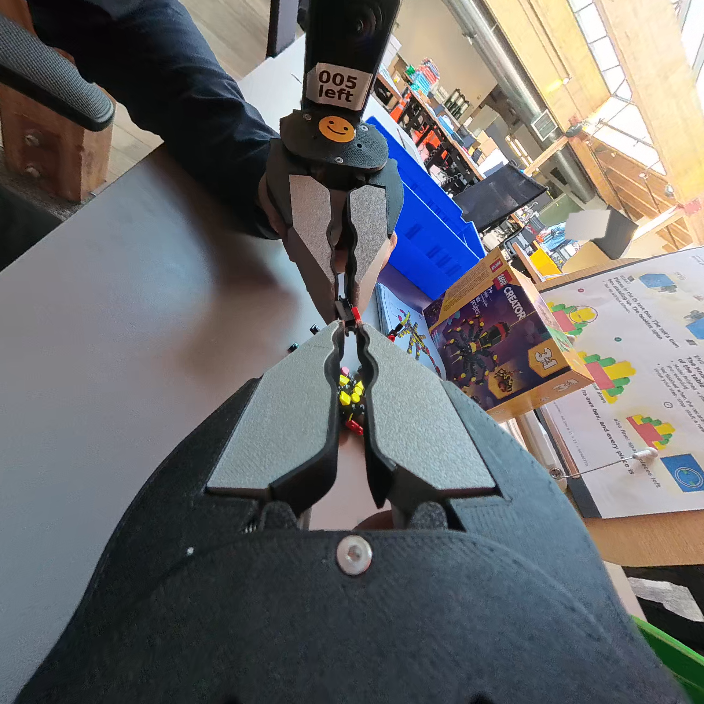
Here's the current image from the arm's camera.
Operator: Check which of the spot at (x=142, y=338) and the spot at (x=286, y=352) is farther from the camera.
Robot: the spot at (x=286, y=352)
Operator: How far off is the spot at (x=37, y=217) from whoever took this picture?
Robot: ~32.7 cm
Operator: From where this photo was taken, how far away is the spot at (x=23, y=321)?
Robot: ~14.9 cm
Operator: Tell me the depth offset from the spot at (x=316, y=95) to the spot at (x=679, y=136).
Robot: ~420.3 cm
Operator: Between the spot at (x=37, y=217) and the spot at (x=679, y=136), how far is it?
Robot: ~729.4 cm
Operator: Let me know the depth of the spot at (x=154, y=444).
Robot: ~15.8 cm
